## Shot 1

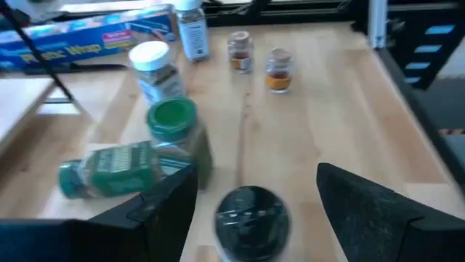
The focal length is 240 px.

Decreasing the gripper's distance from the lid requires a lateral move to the left.
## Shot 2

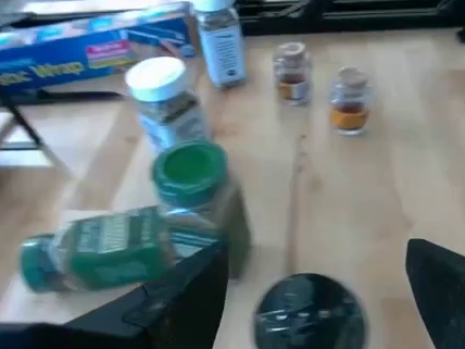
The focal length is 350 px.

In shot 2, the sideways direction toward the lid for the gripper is left.
